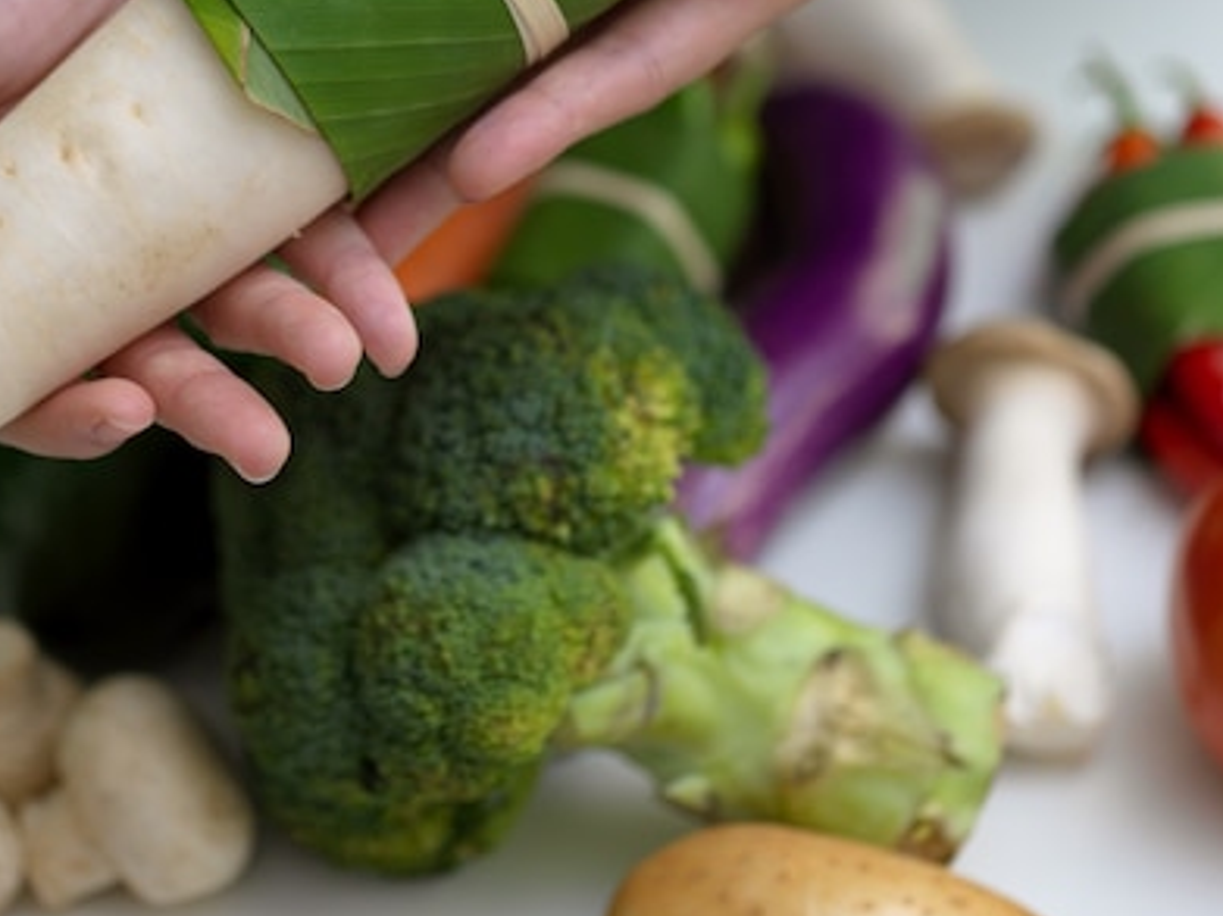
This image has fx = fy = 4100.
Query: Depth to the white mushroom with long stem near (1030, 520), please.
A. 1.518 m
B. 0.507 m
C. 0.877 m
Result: C
